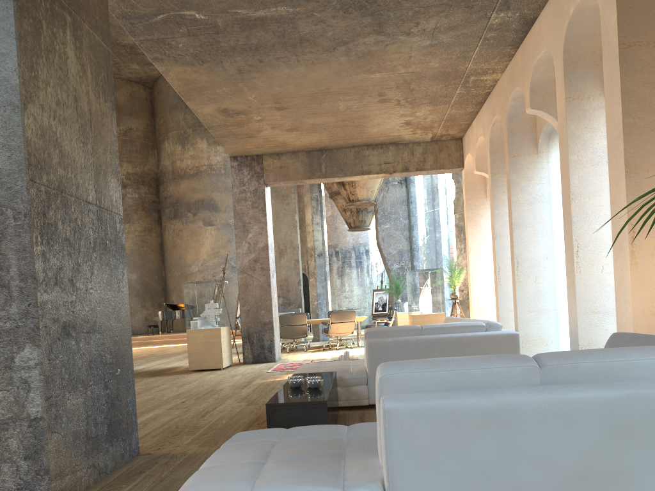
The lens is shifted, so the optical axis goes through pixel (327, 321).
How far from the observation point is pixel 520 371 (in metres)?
1.80

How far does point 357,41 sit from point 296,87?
1.38 m

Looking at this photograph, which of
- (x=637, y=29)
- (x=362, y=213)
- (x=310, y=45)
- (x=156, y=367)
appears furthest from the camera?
(x=362, y=213)

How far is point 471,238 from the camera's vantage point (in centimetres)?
1025

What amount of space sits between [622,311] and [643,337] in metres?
2.35

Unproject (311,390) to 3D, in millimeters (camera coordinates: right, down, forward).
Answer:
(-110, 469, 3796)

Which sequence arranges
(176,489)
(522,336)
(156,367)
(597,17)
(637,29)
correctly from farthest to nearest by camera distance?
(156,367) → (522,336) → (597,17) → (637,29) → (176,489)

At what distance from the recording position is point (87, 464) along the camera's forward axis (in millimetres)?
3136

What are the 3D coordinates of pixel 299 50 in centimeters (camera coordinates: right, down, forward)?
(-31, -306, 633)

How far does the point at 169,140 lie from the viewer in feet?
80.1

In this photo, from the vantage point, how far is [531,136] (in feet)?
24.0

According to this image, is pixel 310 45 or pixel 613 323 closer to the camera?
pixel 613 323

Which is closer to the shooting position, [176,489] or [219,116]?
[176,489]

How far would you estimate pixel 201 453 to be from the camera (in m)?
3.77

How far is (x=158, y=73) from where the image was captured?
2422cm

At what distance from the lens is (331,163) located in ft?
33.8

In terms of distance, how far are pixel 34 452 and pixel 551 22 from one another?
5849 millimetres

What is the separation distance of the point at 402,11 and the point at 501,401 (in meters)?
5.17

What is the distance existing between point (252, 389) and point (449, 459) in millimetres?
5366

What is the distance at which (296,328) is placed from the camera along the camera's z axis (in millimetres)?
12558

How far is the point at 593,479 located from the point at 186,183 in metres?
24.3

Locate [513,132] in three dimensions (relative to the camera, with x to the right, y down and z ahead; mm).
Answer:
(2434, -2474, 7338)

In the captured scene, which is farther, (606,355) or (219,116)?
(219,116)
